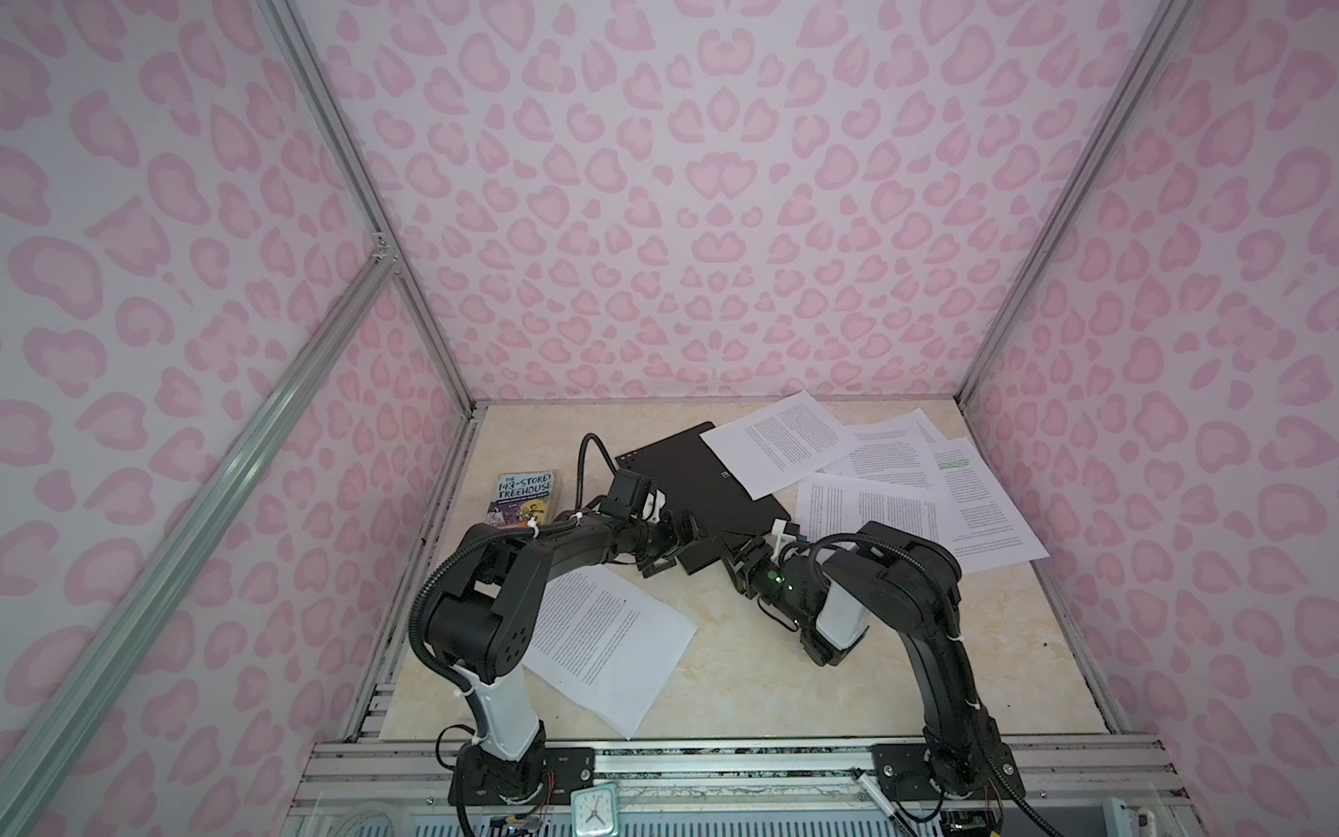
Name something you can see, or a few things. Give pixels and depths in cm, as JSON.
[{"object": "aluminium diagonal frame bar", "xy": [208, 494], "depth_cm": 59.5}, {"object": "white sheet green header", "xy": [985, 515], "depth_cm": 103.0}, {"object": "aluminium base rail", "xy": [372, 782], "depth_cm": 76.1}]
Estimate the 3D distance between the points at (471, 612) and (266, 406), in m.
0.447
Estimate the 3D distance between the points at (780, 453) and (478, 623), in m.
0.766
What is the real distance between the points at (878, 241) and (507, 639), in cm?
91.4
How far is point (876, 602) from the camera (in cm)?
58.8
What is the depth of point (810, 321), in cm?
111.4
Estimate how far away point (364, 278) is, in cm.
88.1
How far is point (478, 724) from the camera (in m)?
0.566
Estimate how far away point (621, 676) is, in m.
0.848
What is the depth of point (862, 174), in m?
0.889
